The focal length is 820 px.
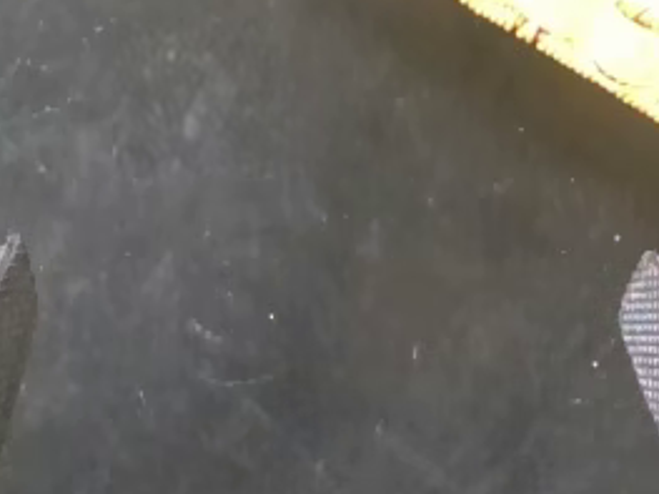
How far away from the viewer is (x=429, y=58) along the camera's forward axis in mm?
286

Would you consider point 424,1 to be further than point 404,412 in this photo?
Yes

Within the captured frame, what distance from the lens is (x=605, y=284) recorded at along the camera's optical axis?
262 mm

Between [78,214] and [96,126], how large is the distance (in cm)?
3.4

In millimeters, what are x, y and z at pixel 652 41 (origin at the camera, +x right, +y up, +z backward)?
(83, 53, -222)

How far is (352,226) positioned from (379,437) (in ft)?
0.23

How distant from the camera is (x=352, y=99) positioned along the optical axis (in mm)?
288

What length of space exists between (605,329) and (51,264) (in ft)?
0.64

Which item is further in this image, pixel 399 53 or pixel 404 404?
pixel 399 53

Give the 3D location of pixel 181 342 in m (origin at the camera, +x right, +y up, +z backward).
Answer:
(-0.053, -0.034, -0.286)

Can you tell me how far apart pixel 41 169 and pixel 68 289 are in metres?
0.05

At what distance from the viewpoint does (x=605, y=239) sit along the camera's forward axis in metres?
0.27

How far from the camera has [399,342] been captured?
27.2 cm

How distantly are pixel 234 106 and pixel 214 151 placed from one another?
0.02m

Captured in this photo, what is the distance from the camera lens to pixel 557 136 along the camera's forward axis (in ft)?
0.90

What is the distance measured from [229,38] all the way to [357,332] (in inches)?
4.59

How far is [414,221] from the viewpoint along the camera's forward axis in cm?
27.7

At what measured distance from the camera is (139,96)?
30.4cm

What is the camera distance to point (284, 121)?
29.2 cm

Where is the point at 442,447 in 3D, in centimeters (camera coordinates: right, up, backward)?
(3.6, -6.5, -26.3)

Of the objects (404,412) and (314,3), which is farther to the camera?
(314,3)
